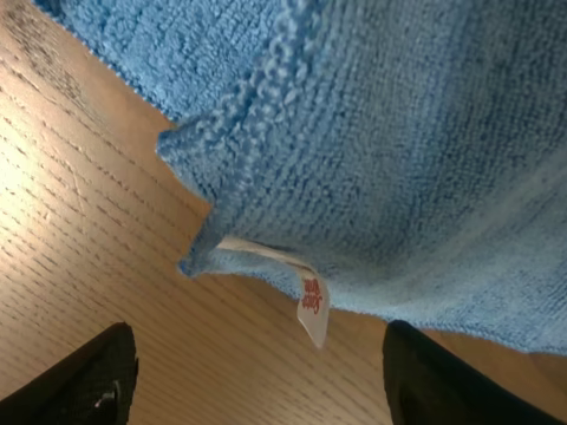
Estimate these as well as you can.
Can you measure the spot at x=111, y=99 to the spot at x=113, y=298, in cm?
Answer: 6.9 cm or so.
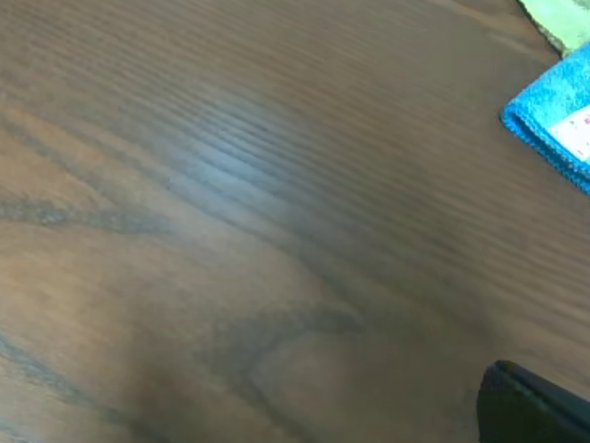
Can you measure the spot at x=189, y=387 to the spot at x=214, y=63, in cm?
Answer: 13.4 cm or so.
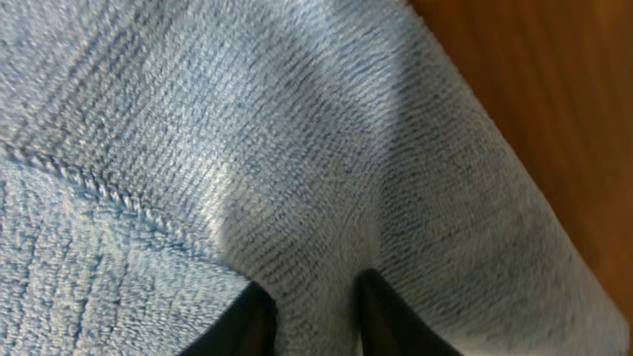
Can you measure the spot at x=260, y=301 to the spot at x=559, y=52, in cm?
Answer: 11.4 cm or so.
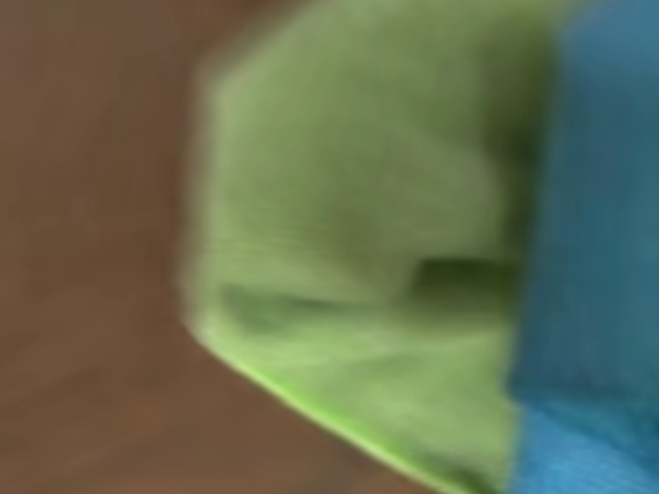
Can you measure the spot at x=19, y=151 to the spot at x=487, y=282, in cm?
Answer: 16.6 cm or so.
